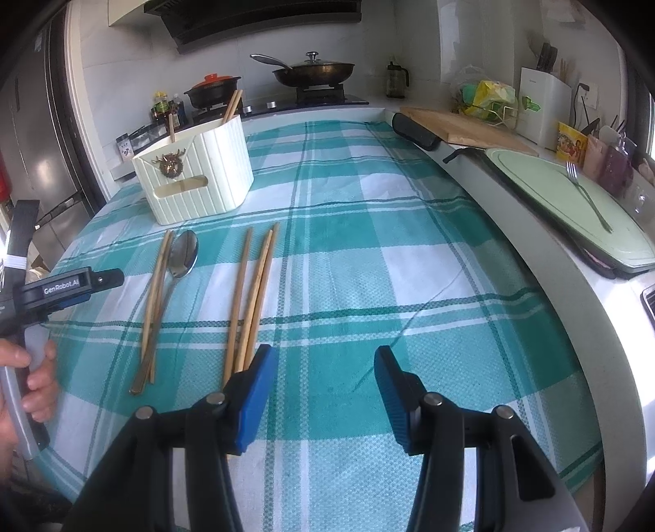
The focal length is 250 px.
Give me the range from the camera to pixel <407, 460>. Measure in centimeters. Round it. around 12 centimeters
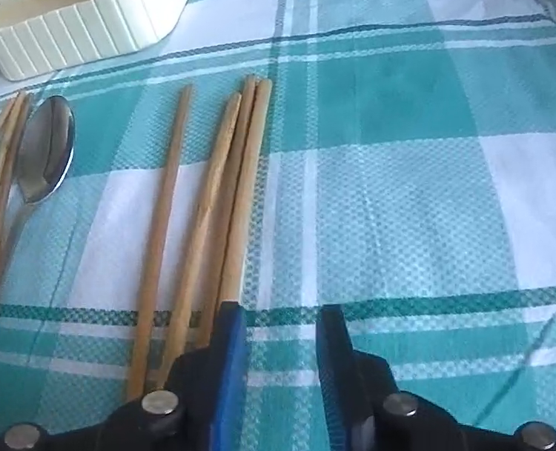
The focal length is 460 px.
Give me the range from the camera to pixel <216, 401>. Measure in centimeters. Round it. around 8 centimeters
